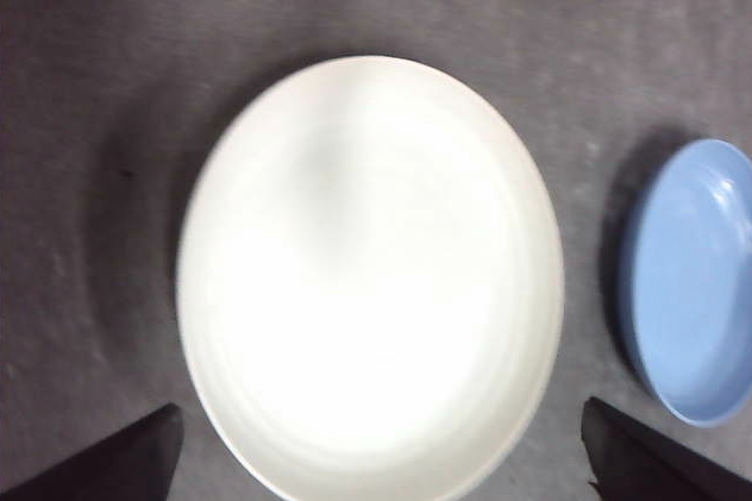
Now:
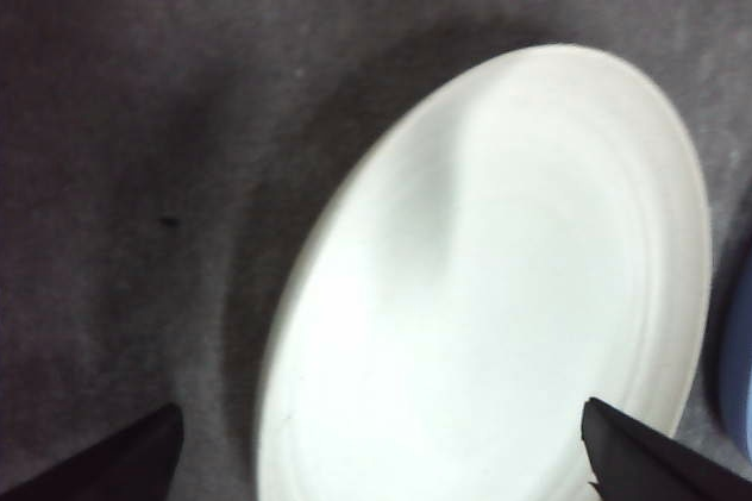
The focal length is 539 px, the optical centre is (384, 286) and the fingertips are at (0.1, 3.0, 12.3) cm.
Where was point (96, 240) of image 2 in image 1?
[82, 183]
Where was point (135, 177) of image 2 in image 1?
[105, 147]
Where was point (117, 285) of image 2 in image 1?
[94, 211]
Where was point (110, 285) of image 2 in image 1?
[90, 211]
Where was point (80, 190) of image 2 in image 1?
[72, 153]
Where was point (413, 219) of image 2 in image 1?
[314, 178]
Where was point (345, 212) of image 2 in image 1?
[251, 156]
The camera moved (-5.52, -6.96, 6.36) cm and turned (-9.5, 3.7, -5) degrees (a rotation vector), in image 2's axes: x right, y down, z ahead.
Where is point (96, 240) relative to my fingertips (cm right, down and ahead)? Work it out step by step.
In image 1: (82, 183)
Lens distortion: small
With the camera's turn undone = (82, 183) rotated by (9.5, -3.7, 5) degrees = (32, 49)
Disparity in y = 49 - 240 = -191 px
Pixels from centre = 49 - 286 = -237 px
Depth = (focal length · move down - pixels from centre · move ahead) / disparity = (539 · (-6.96) - (-237) · 6.36) / (-191) = (-3751.44 - (-1507.32)) / (-191) = -2244.12 / (-191) = 11.7 cm
Right of the camera = (x - centre x) · depth / focal length = (96 - 384) · 11.7 / 539 = -6.3 cm
Down from the camera = (y - centre y) · depth / focal length = (240 - 286) · 11.7 / 539 = -1.0 cm
Offset = (right, down, depth) - fingertips = (-6.3, -1.0, 11.7) - (0.1, 3.0, 12.3) = (-6.4, -4.0, -0.6) cm
Between the fingers? no
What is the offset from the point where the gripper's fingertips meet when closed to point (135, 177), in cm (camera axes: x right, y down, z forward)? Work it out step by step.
In image 1: (105, 147)
Lens distortion: small
With the camera's turn undone = (105, 147) rotated by (9.5, -3.7, 5) degrees = (58, 10)
Disparity in y = 10 - 177 = -167 px
Pixels from centre = 10 - 286 = -276 px
Depth = (focal length · move down - pixels from centre · move ahead) / disparity = (539 · (-6.96) - (-276) · 6.36) / (-167) = (-3751.44 - (-1755.36)) / (-167) = -1996.08 / (-167) = 12.0 cm
Right of the camera = (x - centre x) · depth / focal length = (135 - 384) · 12.0 / 539 = -5.5 cm
Down from the camera = (y - centre y) · depth / focal length = (177 - 286) · 12.0 / 539 = -2.4 cm
Offset = (right, down, depth) - fingertips = (-5.5, -2.4, 12.0) - (0.1, 3.0, 12.3) = (-5.6, -5.4, -0.3) cm
Between the fingers? no
